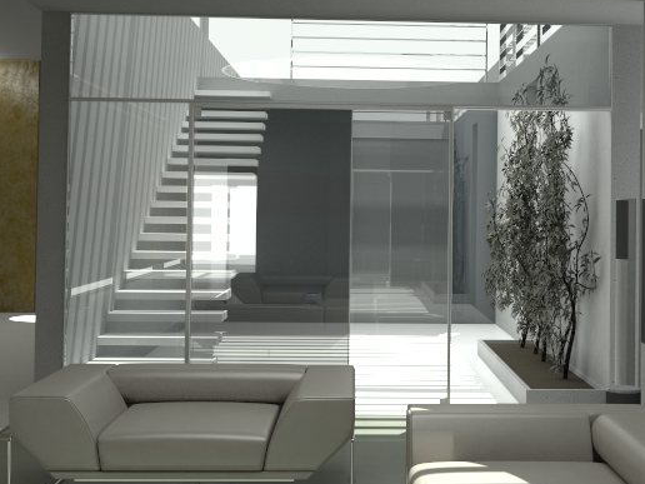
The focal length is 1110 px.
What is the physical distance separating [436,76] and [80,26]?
2442mm

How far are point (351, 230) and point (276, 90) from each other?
1084 mm

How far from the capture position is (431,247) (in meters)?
7.53

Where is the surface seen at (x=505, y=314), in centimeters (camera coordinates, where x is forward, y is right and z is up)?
(1277, 212, -84)

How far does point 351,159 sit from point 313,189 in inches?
13.1

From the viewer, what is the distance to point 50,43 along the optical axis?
760 cm

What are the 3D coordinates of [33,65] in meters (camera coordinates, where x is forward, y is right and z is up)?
(14.79, -3.78, 2.32)

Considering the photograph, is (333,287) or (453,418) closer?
(453,418)

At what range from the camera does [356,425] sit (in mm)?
7202

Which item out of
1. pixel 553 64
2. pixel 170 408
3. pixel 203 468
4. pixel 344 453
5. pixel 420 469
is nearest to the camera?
pixel 420 469

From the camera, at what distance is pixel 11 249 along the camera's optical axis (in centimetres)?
1486

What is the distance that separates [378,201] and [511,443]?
335cm

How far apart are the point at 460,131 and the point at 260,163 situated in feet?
21.3

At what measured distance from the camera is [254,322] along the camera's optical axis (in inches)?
298

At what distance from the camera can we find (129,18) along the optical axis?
7587 millimetres

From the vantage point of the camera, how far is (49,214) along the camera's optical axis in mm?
7636

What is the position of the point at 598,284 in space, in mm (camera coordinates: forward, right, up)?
(7919, 1993, -310)

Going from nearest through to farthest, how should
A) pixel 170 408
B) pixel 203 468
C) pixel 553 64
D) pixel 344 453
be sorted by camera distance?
1. pixel 203 468
2. pixel 170 408
3. pixel 344 453
4. pixel 553 64

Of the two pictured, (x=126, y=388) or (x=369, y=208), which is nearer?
(x=126, y=388)

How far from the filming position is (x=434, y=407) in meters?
4.58

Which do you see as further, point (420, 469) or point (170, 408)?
point (170, 408)

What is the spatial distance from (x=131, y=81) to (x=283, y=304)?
1824 millimetres

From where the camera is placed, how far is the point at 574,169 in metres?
8.80
